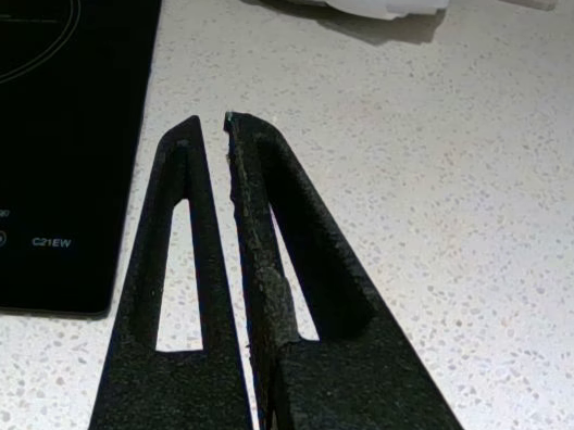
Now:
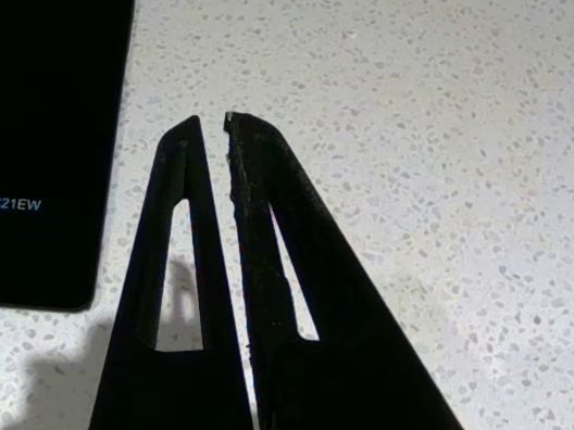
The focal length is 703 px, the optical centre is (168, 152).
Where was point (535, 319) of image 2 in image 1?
[457, 323]
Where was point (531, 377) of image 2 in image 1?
[455, 363]
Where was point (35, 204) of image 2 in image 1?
[66, 242]
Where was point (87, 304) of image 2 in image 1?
[105, 312]
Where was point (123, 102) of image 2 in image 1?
[134, 176]
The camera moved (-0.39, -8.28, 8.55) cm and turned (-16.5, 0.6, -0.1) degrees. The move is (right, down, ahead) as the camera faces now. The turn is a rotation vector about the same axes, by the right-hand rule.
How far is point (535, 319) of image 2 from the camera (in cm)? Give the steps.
Same point in image 1: (457, 323)
Lens distortion: small
With the camera's turn undone = (457, 323) rotated by (16.5, -0.6, 0.1) degrees = (441, 117)
Parallax in y = 117 − 319 = -202 px
Pixels from centre = 117 − 152 = -35 px
Depth = (focal length × move down − pixels from centre × move ahead) ÷ parallax = (703 × (-8.28) − (-35) × 8.55) ÷ (-202) = (-5820.84 − (-299.25)) ÷ (-202) = -5521.59 ÷ (-202) = 27.3 cm
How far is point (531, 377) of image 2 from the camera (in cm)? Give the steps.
Same point in image 1: (455, 363)
Lens distortion: small
With the camera's turn undone = (455, 363) rotated by (16.5, -0.6, 0.1) degrees = (434, 155)
Parallax in y = 155 − 377 = -222 px
Pixels from centre = 155 − 152 = 3 px
Depth = (focal length × move down − pixels from centre × move ahead) ÷ parallax = (703 × (-8.28) − 3 × 8.55) ÷ (-222) = (-5820.84 − 25.65) ÷ (-222) = -5846.49 ÷ (-222) = 26.3 cm
